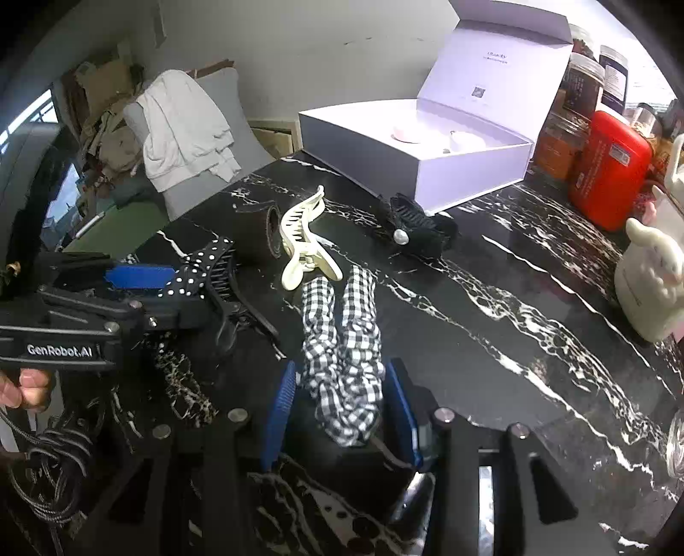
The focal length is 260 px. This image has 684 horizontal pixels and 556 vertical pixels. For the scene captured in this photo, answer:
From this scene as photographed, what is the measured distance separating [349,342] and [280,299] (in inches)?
2.91

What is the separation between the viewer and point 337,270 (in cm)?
16.5

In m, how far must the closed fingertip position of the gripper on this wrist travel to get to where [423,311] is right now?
0.064

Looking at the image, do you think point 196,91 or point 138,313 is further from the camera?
point 196,91

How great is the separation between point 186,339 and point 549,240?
0.326 m

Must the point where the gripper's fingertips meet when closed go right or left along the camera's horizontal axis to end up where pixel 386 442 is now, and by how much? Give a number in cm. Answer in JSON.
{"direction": "right", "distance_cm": 2.1}

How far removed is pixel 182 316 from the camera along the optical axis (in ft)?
0.432

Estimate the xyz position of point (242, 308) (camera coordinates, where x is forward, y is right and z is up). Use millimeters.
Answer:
(157, -61, -8)

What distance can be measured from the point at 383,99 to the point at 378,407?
2.355 ft

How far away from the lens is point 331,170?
28.6 cm

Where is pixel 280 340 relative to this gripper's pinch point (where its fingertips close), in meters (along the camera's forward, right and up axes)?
(0.023, -0.037, 0.010)

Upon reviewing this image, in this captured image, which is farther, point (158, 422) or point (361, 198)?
point (361, 198)

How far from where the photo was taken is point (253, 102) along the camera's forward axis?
2.753 ft

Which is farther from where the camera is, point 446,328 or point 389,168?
point 389,168

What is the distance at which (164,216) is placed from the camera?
781 millimetres

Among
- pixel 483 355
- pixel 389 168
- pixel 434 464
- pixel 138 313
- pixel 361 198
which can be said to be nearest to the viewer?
pixel 434 464

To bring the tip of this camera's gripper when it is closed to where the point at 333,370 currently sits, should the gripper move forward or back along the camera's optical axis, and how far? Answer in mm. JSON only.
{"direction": "back", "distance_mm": 24}

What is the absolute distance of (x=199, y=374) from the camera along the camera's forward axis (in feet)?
0.457

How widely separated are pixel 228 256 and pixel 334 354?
0.106 meters

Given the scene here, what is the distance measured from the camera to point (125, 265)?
143mm

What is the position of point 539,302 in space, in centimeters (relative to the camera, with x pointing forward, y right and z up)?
(15.5, 14.8, -0.5)

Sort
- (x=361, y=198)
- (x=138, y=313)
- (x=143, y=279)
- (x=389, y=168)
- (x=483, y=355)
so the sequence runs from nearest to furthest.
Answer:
(x=138, y=313) → (x=483, y=355) → (x=143, y=279) → (x=389, y=168) → (x=361, y=198)

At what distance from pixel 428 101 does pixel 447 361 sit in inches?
16.67

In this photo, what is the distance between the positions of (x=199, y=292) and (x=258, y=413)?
99 millimetres

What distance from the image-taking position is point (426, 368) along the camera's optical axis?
13.6 centimetres

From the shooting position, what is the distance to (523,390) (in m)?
0.119

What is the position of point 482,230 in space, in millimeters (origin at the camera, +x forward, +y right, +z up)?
(205, 127, 59)
